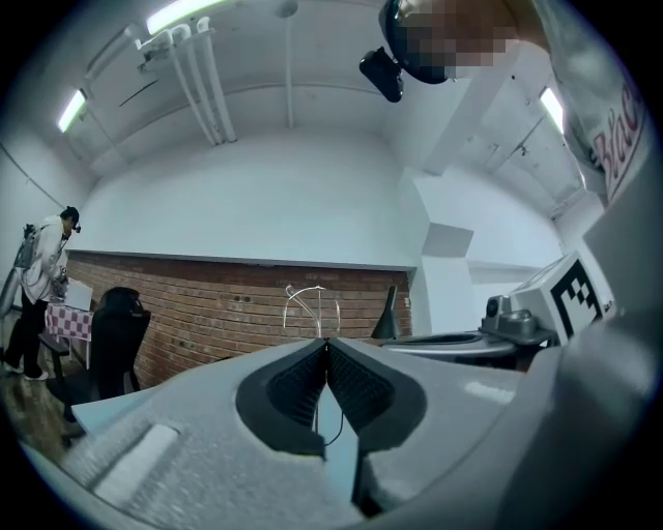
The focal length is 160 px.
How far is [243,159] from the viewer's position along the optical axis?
1.211 meters

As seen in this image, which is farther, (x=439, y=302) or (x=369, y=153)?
(x=369, y=153)

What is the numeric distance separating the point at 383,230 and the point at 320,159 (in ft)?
2.848

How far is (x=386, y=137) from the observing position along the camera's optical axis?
1.481 metres

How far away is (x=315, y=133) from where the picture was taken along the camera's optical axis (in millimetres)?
1446

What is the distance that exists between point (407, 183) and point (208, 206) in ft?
4.978

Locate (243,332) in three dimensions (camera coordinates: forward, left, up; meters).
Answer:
(0.833, 0.515, -0.420)

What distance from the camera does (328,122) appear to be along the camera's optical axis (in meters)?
1.467

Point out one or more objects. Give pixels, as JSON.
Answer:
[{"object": "glasses", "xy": [310, 306]}]

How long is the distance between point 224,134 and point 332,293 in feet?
6.697

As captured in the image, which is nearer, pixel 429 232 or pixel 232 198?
pixel 429 232

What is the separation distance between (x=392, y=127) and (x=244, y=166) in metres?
1.586

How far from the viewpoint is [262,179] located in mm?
1117

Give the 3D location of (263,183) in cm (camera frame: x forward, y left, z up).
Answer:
(110.0, 51.5, 63.0)

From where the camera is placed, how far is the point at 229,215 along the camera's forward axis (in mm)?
973

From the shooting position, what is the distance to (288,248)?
90.8cm

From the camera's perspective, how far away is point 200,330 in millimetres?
805

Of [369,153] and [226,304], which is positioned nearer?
[226,304]
